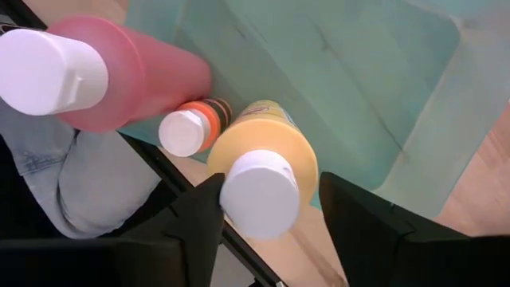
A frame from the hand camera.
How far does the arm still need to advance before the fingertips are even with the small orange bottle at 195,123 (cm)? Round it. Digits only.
4
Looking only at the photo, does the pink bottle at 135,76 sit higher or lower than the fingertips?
Higher
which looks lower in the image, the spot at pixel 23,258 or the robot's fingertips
The spot at pixel 23,258
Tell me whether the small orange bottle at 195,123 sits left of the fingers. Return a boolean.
True
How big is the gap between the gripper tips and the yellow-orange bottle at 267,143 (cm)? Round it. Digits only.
2
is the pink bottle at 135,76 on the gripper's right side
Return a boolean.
False
